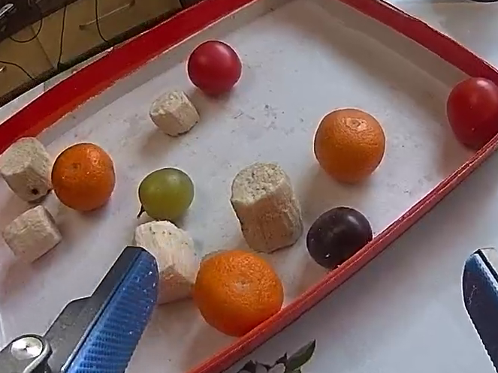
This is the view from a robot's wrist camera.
Query: Hey, the place where the dark purple grape at (339, 233) is: how would the green grape at (164, 193) have to move to get there, in the camera's left/right, up/down and forward/back?
[1] left by 0.082 m, down by 0.013 m and back by 0.026 m
[2] right by 0.082 m, down by 0.013 m and back by 0.026 m
Result: 2
Query: Vertical direction only, in the image: which way is the tray at (315, 43) from the bright round orange at (239, 291), up or down?
[1] up
[2] down
Result: 1
Query: To end up at the green grape at (164, 193), should the bright round orange at (239, 291) be nudged left or right?
[1] left
[2] right
Result: 1
Query: Is the width of the dark purple grape at (339, 233) larger than 0.07 m?
[1] No
[2] Yes
Result: 1
